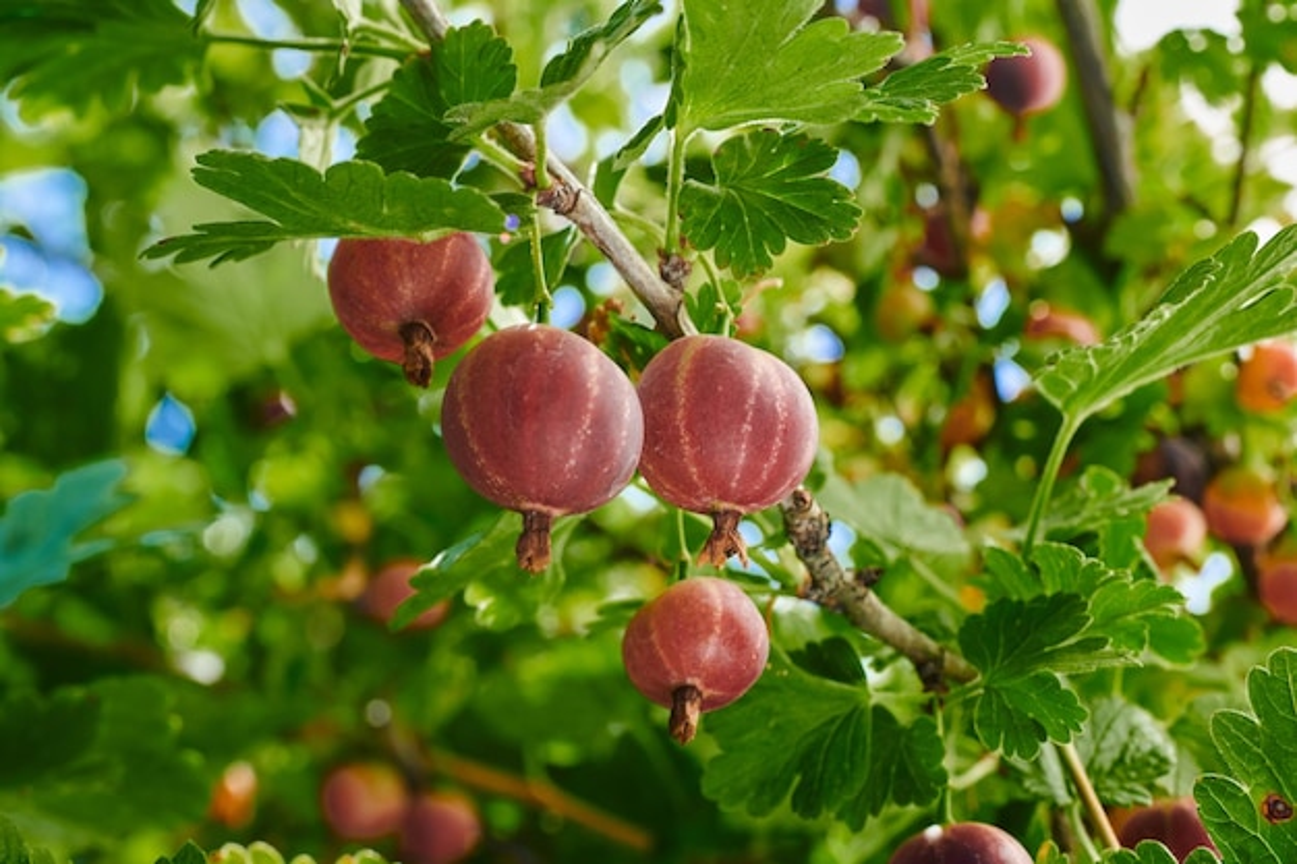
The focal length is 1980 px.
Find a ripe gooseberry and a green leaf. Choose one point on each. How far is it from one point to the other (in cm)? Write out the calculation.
Ripe gooseberry: pixel (541, 427), depth ≈ 18.7 cm
Green leaf: pixel (322, 208), depth ≈ 19.7 cm
Difference across the image ≈ 3.1 cm
Depth difference = 19.7 − 18.7 = 1.0 cm
Distance = √(difference across the image² + depth difference²) = √(3.1² + 1.0²) = 3.3 cm
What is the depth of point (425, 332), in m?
0.207
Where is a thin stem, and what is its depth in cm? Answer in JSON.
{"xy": [309, 46], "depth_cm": 23.0}
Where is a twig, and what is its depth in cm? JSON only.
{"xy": [860, 595], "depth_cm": 22.3}
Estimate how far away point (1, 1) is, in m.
0.259
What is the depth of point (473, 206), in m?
0.193
